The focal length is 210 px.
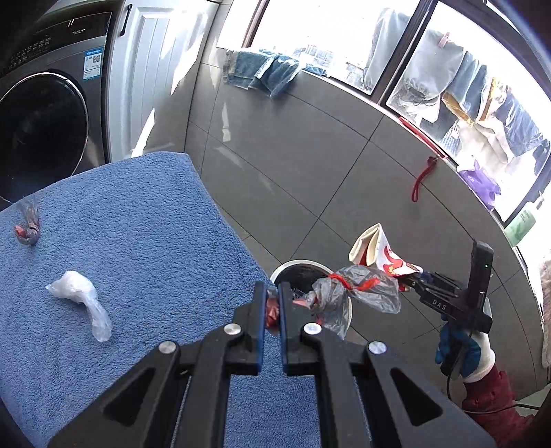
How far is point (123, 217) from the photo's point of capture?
0.251 meters

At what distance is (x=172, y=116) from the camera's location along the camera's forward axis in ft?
2.565

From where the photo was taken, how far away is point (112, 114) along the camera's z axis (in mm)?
535

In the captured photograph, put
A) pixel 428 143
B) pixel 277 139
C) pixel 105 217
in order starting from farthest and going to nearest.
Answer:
1. pixel 277 139
2. pixel 428 143
3. pixel 105 217

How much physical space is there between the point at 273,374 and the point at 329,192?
528 mm

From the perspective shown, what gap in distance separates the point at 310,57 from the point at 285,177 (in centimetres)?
47.6

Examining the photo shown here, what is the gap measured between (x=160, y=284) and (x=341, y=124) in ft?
1.775

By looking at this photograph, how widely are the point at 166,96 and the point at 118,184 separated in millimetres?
661

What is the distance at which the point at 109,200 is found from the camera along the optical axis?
256 millimetres

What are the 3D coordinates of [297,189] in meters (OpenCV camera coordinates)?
(0.082, -0.140, 0.679)

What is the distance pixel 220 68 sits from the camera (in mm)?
624

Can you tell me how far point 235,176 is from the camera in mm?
842

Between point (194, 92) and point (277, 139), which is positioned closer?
point (277, 139)

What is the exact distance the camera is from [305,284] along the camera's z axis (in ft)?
2.089

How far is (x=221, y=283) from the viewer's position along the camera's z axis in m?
0.247

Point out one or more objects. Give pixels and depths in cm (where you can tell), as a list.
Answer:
- bin [300,266]: 59.0 cm
- small wrapper [29,227]
- counter [138,241]: 23.8 cm
- clear wrapper [355,292]
- white plastic bag [80,300]

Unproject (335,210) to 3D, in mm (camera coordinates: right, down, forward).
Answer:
(192, -68, 626)
